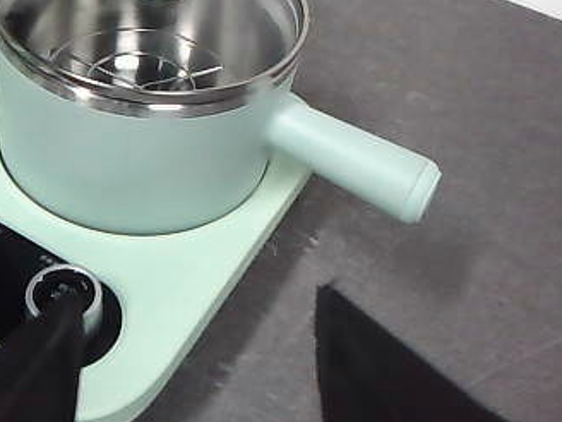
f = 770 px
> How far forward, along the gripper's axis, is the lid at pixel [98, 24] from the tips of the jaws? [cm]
31.5
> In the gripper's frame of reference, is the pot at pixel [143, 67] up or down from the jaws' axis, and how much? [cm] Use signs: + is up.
-5.0
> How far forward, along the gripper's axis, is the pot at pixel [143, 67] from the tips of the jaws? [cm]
30.5
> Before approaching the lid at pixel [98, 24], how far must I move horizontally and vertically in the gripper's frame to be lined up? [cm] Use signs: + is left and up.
5.5, -2.8
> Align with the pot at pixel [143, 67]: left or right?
left
